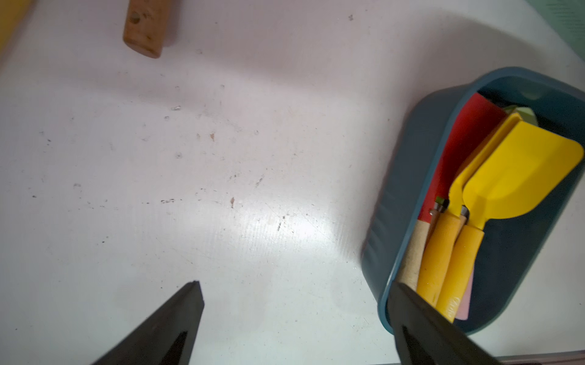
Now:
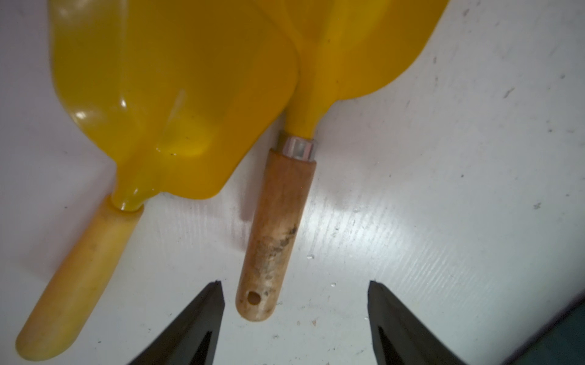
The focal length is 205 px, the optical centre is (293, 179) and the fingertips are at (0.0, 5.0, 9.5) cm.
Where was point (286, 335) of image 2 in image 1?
[188, 153]
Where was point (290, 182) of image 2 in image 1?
out of view
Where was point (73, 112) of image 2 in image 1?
out of view
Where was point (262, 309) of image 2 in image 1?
[142, 31]
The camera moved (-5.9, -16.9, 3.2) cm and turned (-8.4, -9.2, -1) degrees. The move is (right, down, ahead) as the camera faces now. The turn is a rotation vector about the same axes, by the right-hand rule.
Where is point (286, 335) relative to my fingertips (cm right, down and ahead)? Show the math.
In image 1: (188, 153)
Lens distortion: small
Without the rotation = (188, 153) rotated by (8.4, 9.2, 1) degrees = (225, 123)
Disparity in y = 123 − 335 = -212 px
Pixels from centre = 123 − 179 = -56 px
Depth = (focal length × move down − pixels from centre × move ahead) / disparity = (205 × (-16.9) − (-56) × 3.2) / (-212) = (-3464.5 − (-179.2)) / (-212) = -3285.3 / (-212) = 15.5 cm
Right of the camera ≈ -0.5 cm
Down from the camera ≈ 11.1 cm
Offset = (right, down, depth) − fingertips = (-0.5, 11.1, 15.5) − (0.0, 5.0, 9.5) = (-0.5, 6.1, 6.0) cm
Would closing now pinch that exact spot? no
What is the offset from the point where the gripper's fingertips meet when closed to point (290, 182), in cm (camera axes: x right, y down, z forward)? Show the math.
In image 1: out of view, so can't triangulate
Depth ≈ 8.4 cm
Right of the camera = (x − centre x) × depth / focal length = (290 − 293) × 8.4 / 205 = -0.1 cm
Down from the camera = (y − centre y) × depth / focal length = (182 − 179) × 8.4 / 205 = 0.1 cm
Offset = (right, down, depth) − fingertips = (-0.1, 0.1, 8.4) − (0.0, 5.0, 9.5) = (-0.1, -4.9, -1.1) cm
Would closing now pinch that exact spot? no
